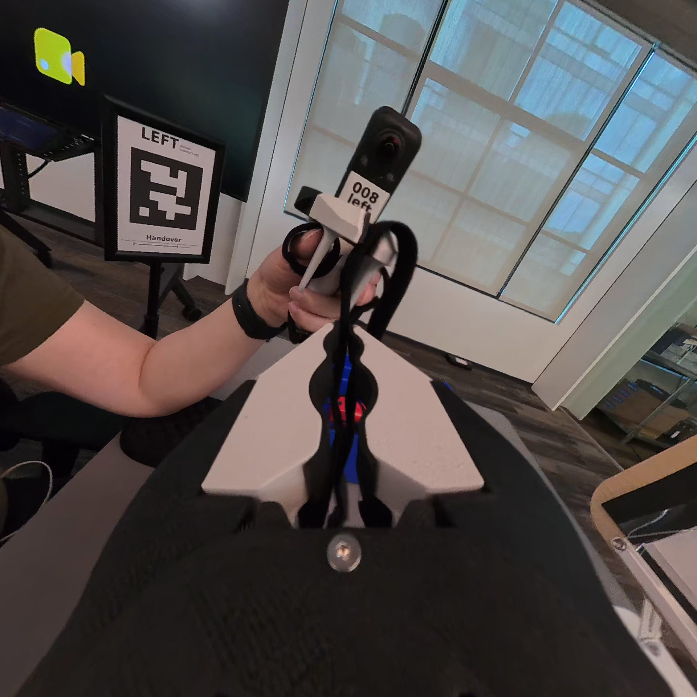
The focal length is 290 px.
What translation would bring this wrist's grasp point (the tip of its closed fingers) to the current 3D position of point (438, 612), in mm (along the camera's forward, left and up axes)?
(-110, -15, -52)

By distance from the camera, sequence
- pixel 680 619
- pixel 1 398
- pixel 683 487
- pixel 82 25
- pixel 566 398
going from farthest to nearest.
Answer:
1. pixel 566 398
2. pixel 82 25
3. pixel 1 398
4. pixel 683 487
5. pixel 680 619

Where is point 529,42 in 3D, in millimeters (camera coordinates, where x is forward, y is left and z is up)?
(2140, -1325, 2239)

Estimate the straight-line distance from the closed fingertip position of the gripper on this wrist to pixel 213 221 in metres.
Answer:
0.809

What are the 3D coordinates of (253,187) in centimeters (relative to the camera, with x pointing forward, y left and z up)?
(228.6, 74.2, 125.9)

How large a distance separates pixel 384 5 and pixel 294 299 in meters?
3.033

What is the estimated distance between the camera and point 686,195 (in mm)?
2464

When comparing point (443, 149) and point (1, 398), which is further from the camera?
point (443, 149)

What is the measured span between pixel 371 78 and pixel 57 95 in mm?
2050

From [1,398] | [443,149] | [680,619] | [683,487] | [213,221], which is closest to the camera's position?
[680,619]

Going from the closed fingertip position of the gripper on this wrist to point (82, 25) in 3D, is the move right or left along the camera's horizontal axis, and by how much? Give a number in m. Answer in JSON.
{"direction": "left", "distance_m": 0.925}

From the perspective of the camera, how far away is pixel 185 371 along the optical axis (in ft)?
1.108

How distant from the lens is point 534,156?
245.5 cm

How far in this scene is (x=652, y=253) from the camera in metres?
2.572

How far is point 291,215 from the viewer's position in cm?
262.3

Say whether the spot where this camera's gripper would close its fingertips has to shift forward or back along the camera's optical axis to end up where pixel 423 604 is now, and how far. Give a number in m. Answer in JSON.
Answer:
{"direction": "back", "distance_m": 0.109}

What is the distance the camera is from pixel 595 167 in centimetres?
248.1

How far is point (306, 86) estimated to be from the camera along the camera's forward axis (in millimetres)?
2222

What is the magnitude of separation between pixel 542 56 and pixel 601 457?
10.495 feet

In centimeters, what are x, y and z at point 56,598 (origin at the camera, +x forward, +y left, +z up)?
(23.6, 23.6, -20.1)

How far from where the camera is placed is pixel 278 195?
2544mm

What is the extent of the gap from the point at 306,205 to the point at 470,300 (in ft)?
10.047

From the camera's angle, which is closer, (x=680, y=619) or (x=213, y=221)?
(x=680, y=619)

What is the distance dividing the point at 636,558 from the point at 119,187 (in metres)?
0.993

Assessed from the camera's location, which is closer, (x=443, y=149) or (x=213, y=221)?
(x=213, y=221)

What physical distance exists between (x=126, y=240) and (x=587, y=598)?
0.870 meters

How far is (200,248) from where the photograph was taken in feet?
2.653
